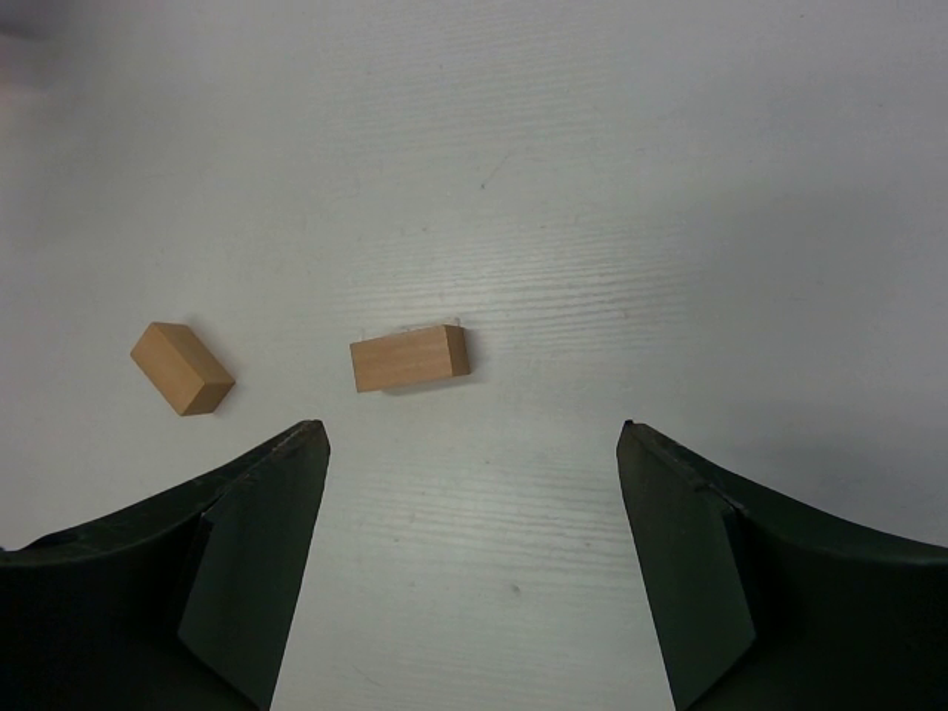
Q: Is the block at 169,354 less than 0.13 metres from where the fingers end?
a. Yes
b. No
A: b.
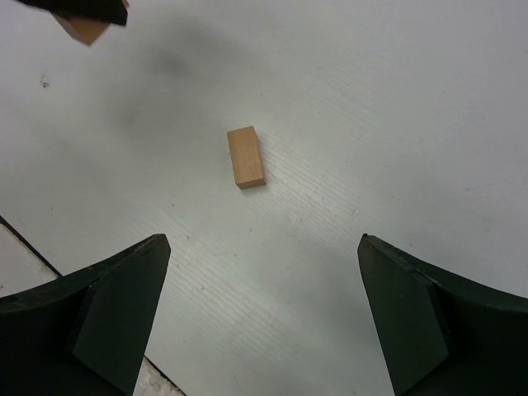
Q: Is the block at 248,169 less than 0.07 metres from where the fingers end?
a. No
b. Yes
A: a.
